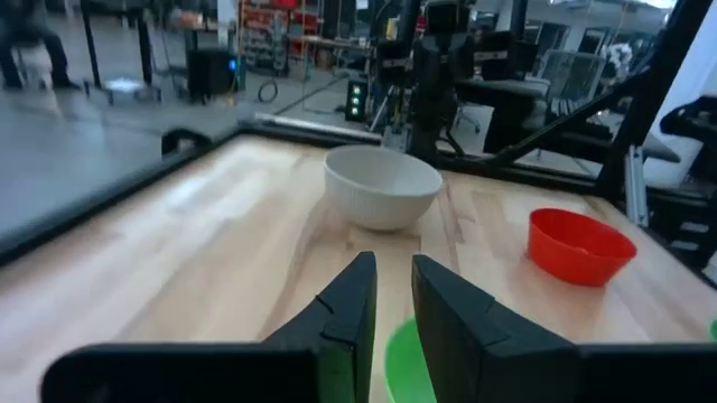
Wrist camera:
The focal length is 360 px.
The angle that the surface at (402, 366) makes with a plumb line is 23°.
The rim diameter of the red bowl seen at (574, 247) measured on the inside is 4.3 inches.
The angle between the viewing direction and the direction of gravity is 64°.
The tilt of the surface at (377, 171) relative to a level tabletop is 61°.
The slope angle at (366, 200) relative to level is 72°.
